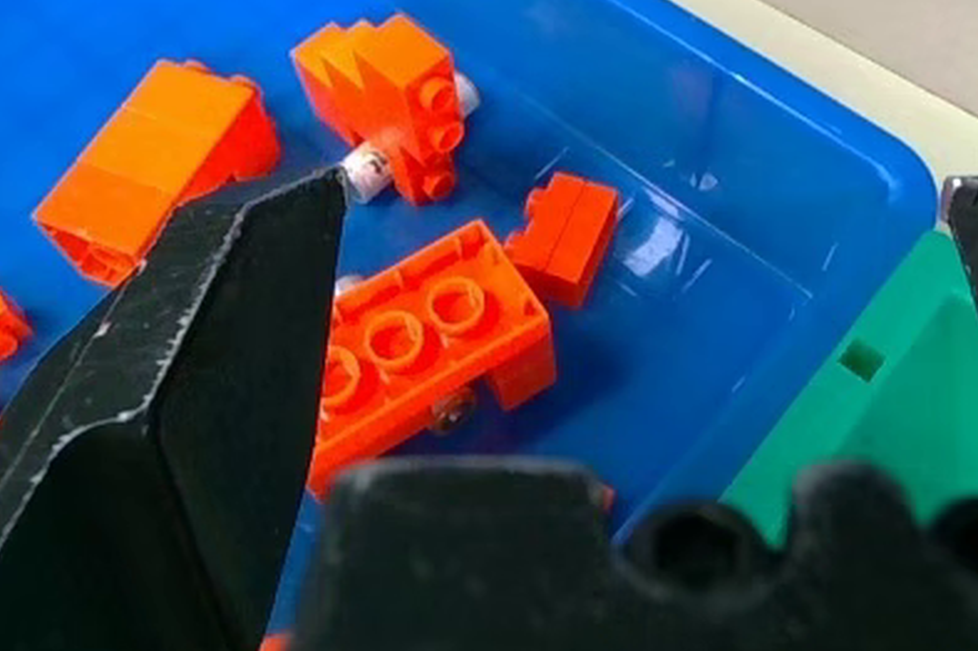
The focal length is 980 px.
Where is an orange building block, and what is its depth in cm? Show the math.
Location: (453, 316)
Endpoints: (367, 281), (440, 426)
Size in the image = sqrt((440 - 367)^2 + (426 - 281)^2) = 162 px
Actual size: about 3.5 cm
Distance from the camera = focal length * actual size / size in the image = 980 * 3.5 / 162 = 21.2 cm
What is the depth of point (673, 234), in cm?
24.7
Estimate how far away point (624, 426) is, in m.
0.219
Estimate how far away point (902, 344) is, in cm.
16.3
